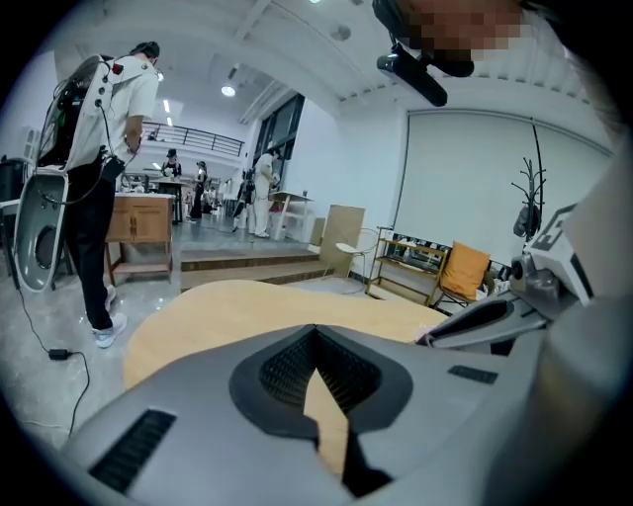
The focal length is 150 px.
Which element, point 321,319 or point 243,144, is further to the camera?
point 243,144

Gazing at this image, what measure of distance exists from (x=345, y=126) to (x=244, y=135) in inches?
171.83

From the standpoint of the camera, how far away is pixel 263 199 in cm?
230.8

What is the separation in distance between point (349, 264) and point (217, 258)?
1.657 metres

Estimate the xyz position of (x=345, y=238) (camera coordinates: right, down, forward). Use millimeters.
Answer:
(453, -230, 2145)

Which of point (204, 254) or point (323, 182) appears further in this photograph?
point (323, 182)

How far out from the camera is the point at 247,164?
13.895ft

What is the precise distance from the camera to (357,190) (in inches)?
78.58

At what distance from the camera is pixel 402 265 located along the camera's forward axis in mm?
1432

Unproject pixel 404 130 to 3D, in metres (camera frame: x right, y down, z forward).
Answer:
(1.207, -1.673, 1.498)

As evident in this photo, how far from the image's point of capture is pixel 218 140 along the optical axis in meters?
3.754

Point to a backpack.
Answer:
(71, 114)

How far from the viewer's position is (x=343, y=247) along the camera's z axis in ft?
5.667

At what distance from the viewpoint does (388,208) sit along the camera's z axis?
67.52 inches

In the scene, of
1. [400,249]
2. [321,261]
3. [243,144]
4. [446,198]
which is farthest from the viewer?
[243,144]

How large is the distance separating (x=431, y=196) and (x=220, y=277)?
246.0cm

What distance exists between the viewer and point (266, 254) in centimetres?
179.1

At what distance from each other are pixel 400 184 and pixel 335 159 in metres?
1.143
